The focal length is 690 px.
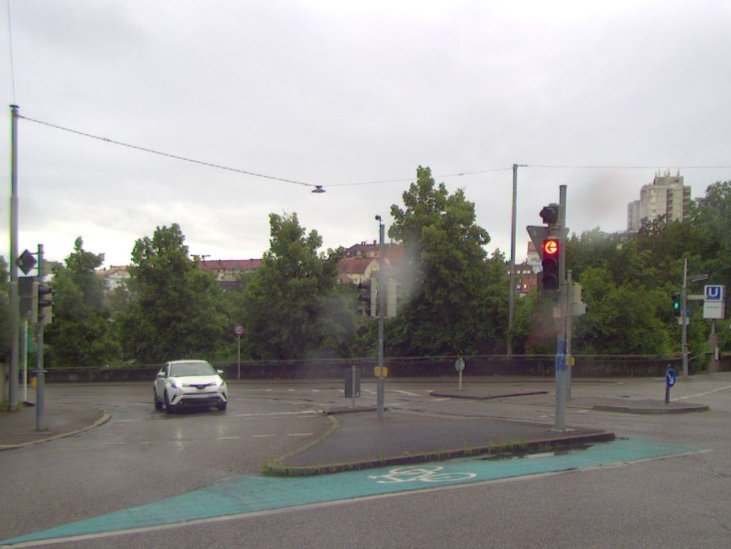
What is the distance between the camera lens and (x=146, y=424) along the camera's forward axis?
14879 millimetres

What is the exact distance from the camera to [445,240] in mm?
33419

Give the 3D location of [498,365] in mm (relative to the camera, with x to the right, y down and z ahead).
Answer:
(6062, 4035, 31465)

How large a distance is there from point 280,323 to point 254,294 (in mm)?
2236

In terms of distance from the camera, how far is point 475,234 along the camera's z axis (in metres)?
35.2

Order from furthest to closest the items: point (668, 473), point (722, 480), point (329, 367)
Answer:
point (329, 367) → point (668, 473) → point (722, 480)

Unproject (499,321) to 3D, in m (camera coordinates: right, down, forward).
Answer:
(6.34, 2.18, 32.83)

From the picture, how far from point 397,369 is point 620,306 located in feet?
36.1

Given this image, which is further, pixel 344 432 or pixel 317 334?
pixel 317 334

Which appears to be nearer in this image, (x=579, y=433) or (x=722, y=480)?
(x=722, y=480)

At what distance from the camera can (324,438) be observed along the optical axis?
1061 cm

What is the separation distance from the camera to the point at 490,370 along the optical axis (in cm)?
3083

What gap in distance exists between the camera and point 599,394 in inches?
729

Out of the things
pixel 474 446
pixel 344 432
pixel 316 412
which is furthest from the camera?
pixel 316 412

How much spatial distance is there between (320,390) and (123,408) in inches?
281

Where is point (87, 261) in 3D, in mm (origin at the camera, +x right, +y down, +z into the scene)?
(-20146, -889, 49471)

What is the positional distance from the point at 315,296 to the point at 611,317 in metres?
16.3

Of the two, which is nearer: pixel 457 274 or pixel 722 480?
pixel 722 480

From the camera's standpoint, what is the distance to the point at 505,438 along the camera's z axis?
995 cm

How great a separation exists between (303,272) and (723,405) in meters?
26.3

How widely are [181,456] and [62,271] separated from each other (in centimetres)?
4192

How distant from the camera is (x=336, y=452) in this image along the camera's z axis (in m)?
8.89

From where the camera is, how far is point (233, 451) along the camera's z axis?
33.6ft
